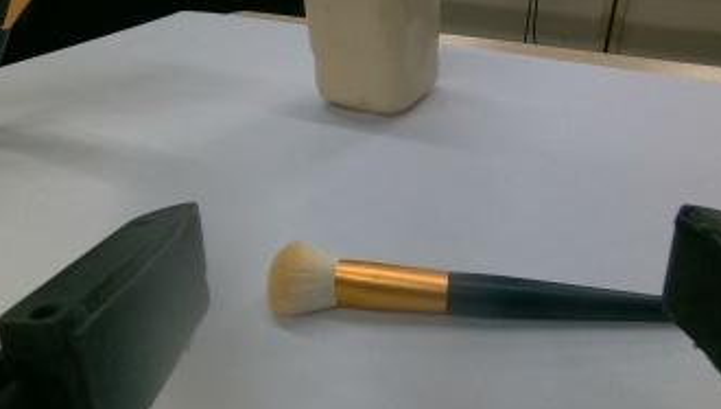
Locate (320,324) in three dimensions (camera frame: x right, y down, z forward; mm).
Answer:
(-16, 50, 201)

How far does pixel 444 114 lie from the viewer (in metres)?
0.350

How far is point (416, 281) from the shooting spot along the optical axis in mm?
194

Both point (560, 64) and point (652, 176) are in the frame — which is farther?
point (560, 64)

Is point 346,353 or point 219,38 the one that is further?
point 219,38

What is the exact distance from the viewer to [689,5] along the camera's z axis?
47.18 inches

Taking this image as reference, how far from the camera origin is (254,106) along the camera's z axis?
390mm

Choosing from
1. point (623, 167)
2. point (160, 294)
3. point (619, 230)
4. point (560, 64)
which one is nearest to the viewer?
point (160, 294)

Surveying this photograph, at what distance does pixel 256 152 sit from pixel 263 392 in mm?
186

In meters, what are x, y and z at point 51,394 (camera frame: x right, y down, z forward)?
(-0.036, 0.022, 0.058)

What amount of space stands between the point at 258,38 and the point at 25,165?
288 mm

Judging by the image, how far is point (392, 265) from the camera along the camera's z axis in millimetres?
201

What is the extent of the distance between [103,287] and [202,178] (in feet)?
0.829

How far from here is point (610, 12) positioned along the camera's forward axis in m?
1.300

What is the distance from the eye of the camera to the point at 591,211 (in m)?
0.244

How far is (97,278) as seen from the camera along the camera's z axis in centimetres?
6.4

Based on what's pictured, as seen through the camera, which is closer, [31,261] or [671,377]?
[671,377]

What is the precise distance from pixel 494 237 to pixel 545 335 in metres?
0.061

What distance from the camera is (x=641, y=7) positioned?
1.262 m

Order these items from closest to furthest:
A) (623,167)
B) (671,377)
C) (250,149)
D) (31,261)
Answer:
(671,377)
(31,261)
(623,167)
(250,149)

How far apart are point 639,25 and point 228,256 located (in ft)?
4.792

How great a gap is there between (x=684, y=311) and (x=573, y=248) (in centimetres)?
14.4

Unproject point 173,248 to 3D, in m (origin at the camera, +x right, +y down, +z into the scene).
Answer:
(-0.029, 0.007, 0.077)
